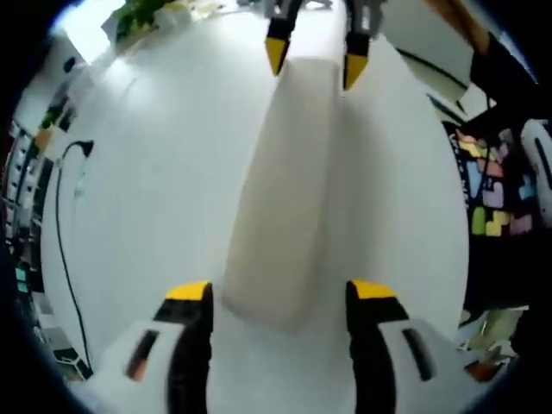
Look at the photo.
1. The long beige rectangular cutlery case near 285,181 — depth? Report lengths in millimeters. Tell me briefly.
Roughly 111 millimetres.
2. Find the real distance, not the image one, between pixel 386,133 and pixel 222,196. Report lengths in millimeters. Tell me briefly.
Best guess: 166 millimetres.
3. camera to the round white desk near 155,172 distance pls
Report lengths in millimeters. Tell me briefly.
About 153 millimetres from the camera.
